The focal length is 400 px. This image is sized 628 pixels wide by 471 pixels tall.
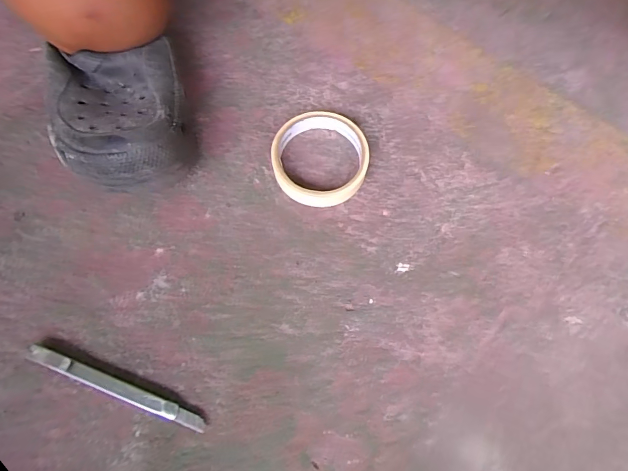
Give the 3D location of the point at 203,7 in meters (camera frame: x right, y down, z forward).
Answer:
(-0.126, -0.262, 0.455)

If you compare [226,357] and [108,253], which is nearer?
[226,357]

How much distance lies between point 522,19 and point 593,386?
383 mm

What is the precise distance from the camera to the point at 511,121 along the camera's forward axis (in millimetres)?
394

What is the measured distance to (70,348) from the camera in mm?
320

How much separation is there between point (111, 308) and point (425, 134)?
1.066ft

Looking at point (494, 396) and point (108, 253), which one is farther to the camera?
point (108, 253)

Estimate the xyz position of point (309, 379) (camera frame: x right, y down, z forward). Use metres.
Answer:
(-0.003, 0.112, 0.309)

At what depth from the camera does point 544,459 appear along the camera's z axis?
294 mm

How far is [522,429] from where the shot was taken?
11.88 inches

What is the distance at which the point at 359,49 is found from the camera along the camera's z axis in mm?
427

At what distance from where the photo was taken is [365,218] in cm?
35.6

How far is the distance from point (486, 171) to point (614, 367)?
19.3cm

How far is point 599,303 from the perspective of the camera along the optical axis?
1.090ft

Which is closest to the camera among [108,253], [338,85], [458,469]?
[458,469]

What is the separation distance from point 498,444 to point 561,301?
12.9 centimetres

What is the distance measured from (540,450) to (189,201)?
1.149 ft

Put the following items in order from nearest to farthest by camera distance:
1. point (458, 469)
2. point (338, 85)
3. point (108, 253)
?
point (458, 469) < point (108, 253) < point (338, 85)

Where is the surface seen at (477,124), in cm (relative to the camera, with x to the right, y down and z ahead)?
(16.2, -11.1, 39.3)

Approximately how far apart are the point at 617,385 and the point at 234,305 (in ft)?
1.028

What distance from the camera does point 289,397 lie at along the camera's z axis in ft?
1.000

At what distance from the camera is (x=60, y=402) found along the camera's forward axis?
0.997 feet
